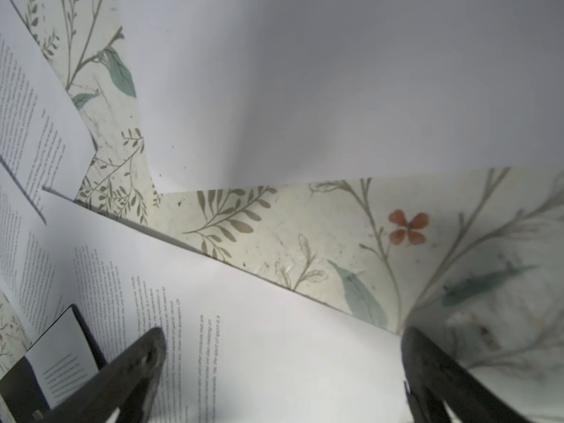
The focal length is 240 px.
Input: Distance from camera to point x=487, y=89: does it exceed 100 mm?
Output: Nope.
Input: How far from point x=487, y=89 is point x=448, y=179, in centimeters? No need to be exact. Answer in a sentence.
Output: Taking depth into account, point x=448, y=179 and point x=487, y=89 are 3 cm apart.
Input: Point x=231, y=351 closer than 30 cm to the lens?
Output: Yep.
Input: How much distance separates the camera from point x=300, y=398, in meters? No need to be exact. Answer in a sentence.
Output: Relative to the camera, point x=300, y=398 sits at a depth of 0.13 m.
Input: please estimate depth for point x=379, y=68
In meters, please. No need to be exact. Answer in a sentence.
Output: Seen from the camera, point x=379, y=68 lies at a depth of 0.08 m.
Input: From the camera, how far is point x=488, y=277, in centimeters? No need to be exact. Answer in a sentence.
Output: The distance between the lens and point x=488, y=277 is 8 cm.
